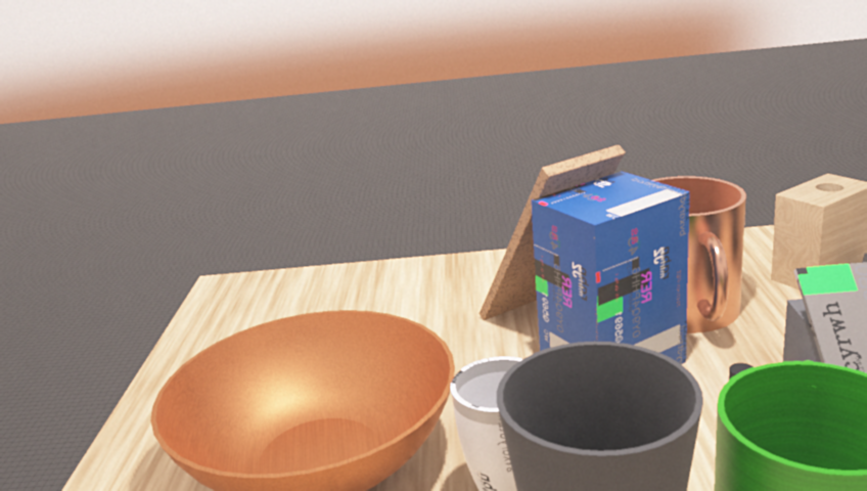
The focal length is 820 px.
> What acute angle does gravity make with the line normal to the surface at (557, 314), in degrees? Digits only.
90
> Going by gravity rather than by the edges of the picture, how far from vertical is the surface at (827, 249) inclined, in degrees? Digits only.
0
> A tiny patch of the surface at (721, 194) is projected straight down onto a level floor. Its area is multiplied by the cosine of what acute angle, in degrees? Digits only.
90
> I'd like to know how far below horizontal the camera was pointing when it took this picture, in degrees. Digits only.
23
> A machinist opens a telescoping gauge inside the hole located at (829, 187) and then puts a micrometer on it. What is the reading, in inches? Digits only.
0.8
